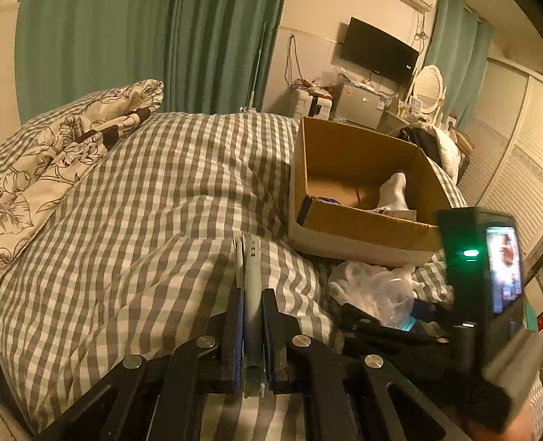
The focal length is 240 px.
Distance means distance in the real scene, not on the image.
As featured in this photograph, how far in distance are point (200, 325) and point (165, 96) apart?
2223 millimetres

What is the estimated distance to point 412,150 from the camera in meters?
0.348

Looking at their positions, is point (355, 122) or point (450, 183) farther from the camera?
point (355, 122)

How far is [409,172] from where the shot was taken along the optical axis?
1.209ft

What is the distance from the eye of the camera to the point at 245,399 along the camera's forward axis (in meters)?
0.101

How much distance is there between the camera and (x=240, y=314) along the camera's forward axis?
0.093 metres

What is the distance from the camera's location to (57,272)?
188mm

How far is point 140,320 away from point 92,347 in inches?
2.12

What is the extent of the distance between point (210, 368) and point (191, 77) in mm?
2258

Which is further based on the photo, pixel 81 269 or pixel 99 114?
pixel 99 114

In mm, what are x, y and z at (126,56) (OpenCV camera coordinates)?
(-840, -1034, 983)

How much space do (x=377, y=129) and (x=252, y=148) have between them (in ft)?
6.479

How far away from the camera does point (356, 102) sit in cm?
160.2

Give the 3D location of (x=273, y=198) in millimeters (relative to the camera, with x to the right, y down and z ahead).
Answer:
(3, -32, 345)

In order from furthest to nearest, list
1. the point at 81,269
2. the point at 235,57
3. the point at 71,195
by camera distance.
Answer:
the point at 235,57
the point at 71,195
the point at 81,269

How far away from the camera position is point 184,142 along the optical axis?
32.4cm

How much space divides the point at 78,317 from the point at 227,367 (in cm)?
21.7

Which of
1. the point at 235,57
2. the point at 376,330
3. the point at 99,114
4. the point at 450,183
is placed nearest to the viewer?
the point at 376,330

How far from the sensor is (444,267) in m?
0.275

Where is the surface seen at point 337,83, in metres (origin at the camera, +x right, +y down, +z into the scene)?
(0.552, -1.107, 1.628)

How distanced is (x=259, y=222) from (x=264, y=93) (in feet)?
6.505

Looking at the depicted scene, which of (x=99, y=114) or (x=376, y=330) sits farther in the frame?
(x=99, y=114)

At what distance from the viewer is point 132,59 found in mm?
1060
